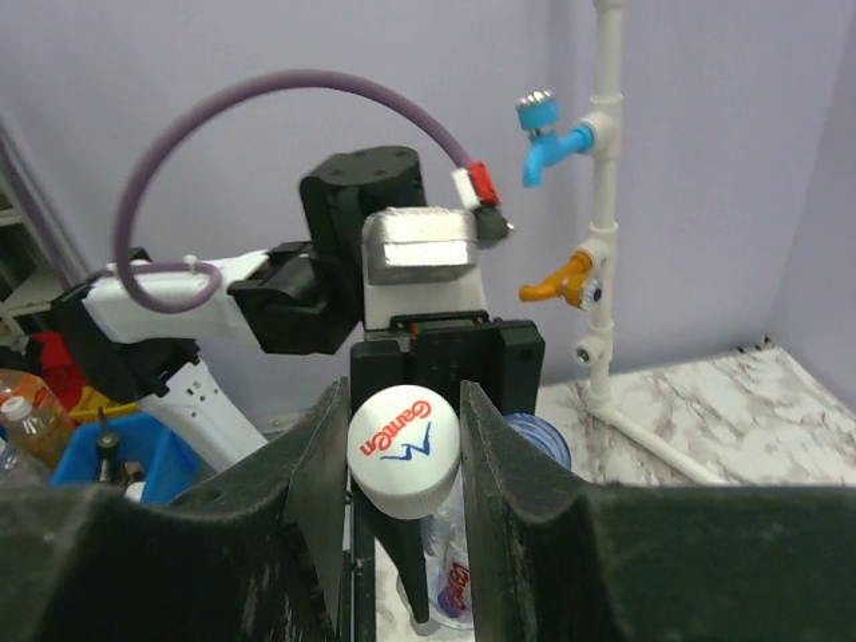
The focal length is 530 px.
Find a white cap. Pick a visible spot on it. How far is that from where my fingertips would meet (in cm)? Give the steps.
Where the fingertips would meet: at (411, 393), depth ≈ 14.9 cm
White cap: at (405, 431), depth ≈ 13.0 cm
Ahead = object depth − fingertip depth = 13.0 − 14.9 = -1.9 cm
Right of the fingertips ≈ -0.1 cm
Down from the fingertips ≈ 0.7 cm
Total distance = √(ahead² + right² + down²) = √((-1.9)² + (-0.1)² + 0.7²) = 2.0 cm
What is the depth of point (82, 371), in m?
0.48
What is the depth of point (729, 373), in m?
0.86
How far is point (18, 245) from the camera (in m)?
2.26
